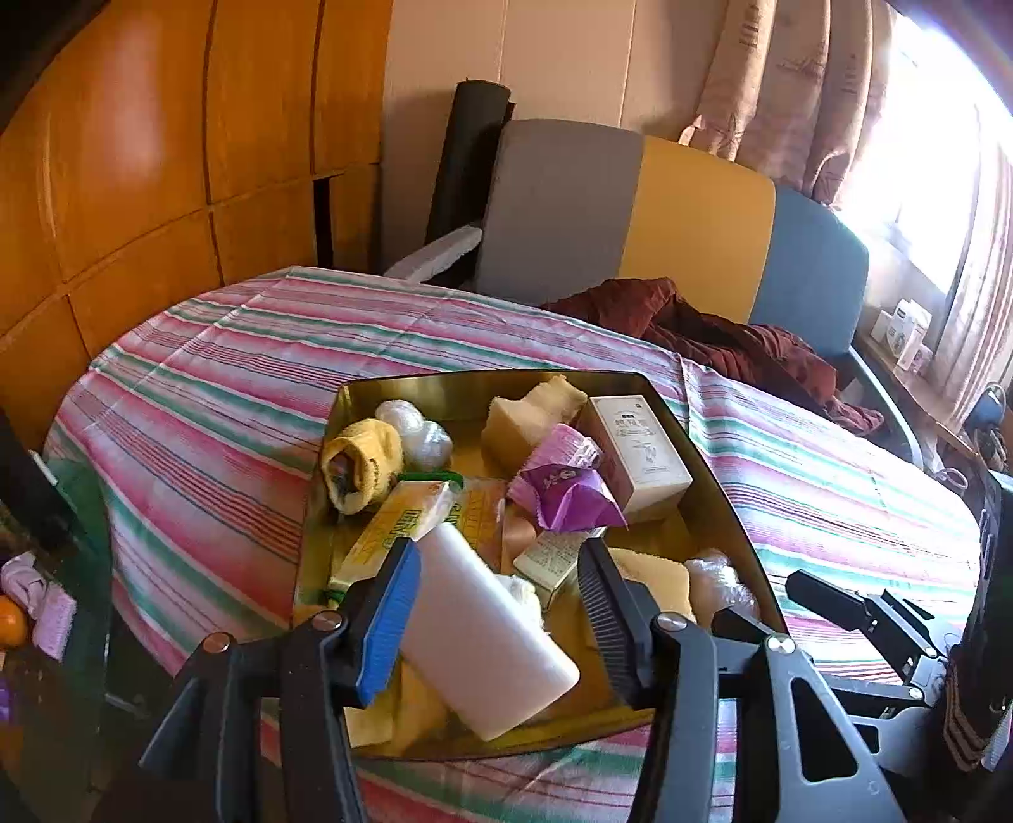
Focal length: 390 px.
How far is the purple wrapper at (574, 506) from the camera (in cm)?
24.4
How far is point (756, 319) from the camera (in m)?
0.839
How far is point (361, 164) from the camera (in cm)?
100.4
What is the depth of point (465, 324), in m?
0.498
